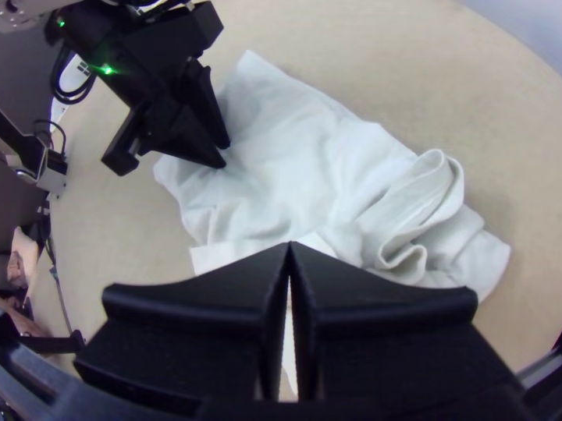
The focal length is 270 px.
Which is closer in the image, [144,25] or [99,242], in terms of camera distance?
[144,25]

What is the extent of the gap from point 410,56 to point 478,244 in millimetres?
187

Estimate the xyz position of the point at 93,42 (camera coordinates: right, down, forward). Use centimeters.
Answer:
(-14.4, -11.9, 13.4)

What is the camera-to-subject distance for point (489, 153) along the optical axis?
16.8 cm

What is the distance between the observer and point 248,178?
22.3cm

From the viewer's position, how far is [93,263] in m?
0.32

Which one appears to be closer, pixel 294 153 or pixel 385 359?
pixel 385 359

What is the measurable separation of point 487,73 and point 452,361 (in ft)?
0.88

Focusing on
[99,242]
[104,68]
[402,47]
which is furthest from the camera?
[99,242]

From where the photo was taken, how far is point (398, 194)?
16.8 centimetres

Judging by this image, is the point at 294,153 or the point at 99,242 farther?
the point at 99,242

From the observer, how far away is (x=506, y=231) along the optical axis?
15.4 centimetres

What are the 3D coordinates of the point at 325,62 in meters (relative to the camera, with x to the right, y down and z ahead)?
(0.046, -0.151, 0.243)

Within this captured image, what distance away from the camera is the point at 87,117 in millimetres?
443

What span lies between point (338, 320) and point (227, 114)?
0.825 feet

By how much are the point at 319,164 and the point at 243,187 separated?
0.216 feet

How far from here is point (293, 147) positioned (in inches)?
8.41

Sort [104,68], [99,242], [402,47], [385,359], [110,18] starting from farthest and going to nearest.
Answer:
[99,242], [402,47], [104,68], [110,18], [385,359]

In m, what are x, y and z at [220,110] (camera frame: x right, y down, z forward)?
(-0.063, -0.102, 0.259)

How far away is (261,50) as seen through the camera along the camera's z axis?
28.0cm

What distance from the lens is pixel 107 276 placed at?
0.994 feet

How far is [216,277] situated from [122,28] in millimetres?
190

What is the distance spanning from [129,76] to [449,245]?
0.26m
